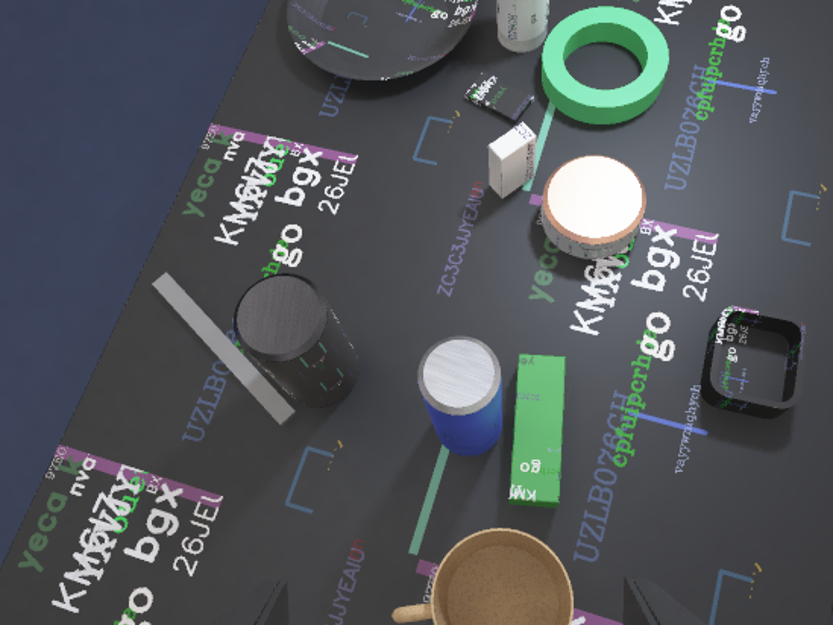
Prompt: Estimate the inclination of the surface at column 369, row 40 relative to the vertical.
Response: 90°

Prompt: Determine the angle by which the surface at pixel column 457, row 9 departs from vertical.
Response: 58°

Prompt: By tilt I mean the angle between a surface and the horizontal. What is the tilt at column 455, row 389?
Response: 0°

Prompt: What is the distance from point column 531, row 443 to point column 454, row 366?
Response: 12.1 cm

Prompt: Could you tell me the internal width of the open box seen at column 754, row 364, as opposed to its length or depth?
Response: 5.6 cm

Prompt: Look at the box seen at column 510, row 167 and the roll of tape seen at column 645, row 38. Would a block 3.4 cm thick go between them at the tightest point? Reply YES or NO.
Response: YES

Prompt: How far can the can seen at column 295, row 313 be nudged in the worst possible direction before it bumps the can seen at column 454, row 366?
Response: 7.3 cm

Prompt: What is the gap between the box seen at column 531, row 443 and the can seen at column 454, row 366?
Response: 1.0 cm

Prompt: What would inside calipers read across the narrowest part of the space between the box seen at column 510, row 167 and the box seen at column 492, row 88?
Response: 4.2 cm

